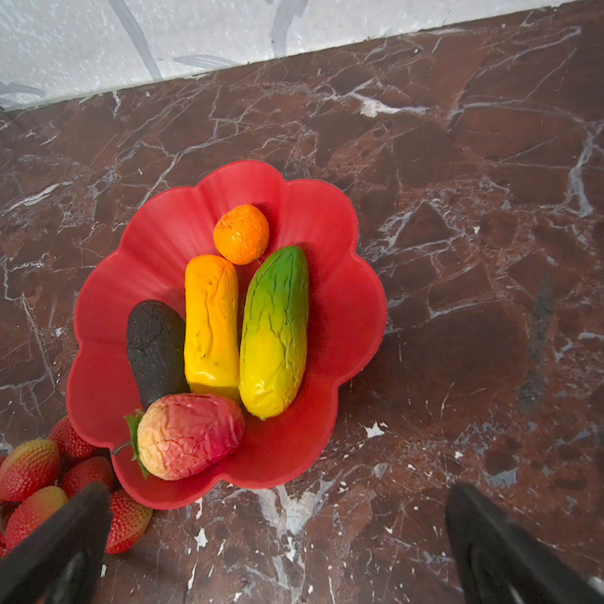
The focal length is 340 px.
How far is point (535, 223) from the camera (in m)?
0.256
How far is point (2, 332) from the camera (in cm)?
39.4
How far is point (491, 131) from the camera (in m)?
0.297
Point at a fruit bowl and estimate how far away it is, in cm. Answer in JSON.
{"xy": [308, 210], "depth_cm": 27.8}
